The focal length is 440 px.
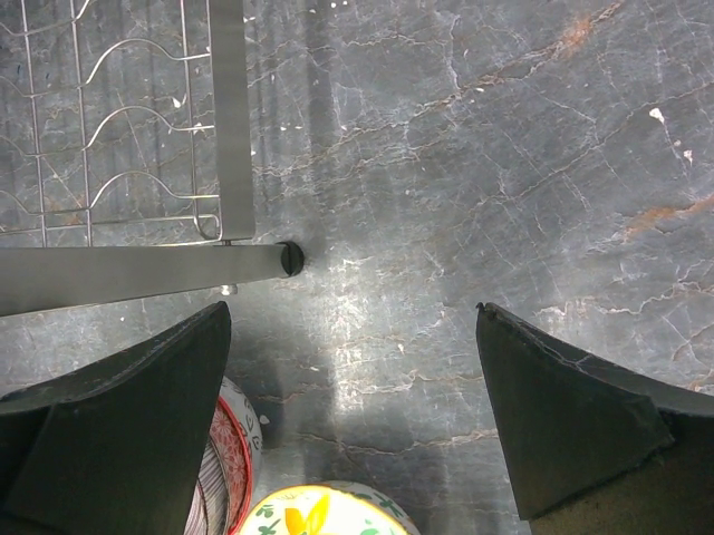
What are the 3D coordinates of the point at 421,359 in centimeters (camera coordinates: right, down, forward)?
(3.8, 5.3, 25.7)

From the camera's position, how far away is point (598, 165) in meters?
0.219

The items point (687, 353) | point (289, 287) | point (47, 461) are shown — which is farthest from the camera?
point (289, 287)

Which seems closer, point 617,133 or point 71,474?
point 71,474

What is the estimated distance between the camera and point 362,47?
0.828ft

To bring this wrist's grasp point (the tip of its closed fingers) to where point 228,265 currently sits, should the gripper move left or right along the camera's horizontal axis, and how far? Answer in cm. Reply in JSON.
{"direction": "left", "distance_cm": 6.1}

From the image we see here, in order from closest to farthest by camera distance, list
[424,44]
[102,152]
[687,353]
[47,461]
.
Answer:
[47,461], [687,353], [424,44], [102,152]

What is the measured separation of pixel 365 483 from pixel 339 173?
0.195 metres

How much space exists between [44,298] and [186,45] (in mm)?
225

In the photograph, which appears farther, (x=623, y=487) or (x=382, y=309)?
(x=382, y=309)

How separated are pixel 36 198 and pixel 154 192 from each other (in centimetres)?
12.1

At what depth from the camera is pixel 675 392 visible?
7.7cm

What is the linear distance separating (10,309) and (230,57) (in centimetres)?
14.7

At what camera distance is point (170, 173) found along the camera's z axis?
0.303 metres

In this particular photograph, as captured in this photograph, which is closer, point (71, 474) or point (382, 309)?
point (71, 474)

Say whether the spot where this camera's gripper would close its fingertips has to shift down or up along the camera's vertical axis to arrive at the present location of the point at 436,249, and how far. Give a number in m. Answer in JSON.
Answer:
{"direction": "up", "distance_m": 0.028}

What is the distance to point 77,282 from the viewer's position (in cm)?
13.9

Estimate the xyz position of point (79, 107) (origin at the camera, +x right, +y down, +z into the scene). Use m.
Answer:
(-0.208, -0.121, 0.324)

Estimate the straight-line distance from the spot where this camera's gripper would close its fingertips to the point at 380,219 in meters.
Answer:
0.119

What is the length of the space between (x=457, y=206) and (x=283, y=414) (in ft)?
0.574

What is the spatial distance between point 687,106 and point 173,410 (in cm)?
25.1

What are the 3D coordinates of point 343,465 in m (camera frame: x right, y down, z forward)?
(-0.009, 0.127, 0.279)

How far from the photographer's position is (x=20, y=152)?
1.143 ft

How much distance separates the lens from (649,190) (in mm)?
213

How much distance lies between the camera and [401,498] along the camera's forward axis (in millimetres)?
269

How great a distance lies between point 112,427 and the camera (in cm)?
7.8

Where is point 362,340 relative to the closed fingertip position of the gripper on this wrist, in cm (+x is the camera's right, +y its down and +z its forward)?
(0.5, 2.7, 11.8)
